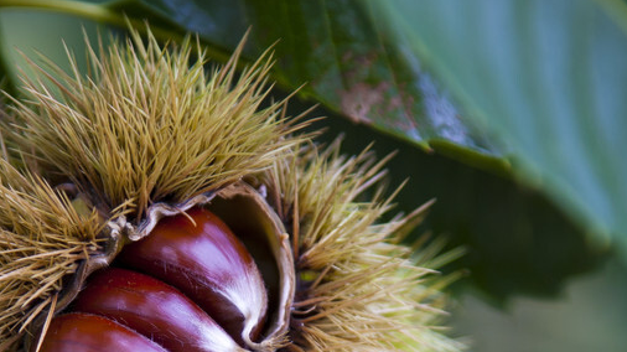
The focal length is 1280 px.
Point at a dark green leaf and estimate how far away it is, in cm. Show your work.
Location: (481, 217)
Opposite edges: (319, 113), (574, 275)
Span in the image = √((574 - 319)² + (275 - 113)²) = 302 px
Real span ≈ 5.7 cm
Distance = focal length × real span / span in the image = 1280 × 5.7 / 302 = 24.2 cm
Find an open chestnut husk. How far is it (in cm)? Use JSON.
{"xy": [176, 326], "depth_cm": 18.2}
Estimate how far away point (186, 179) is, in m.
0.187
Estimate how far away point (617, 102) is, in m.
0.148
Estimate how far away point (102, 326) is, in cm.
17.9
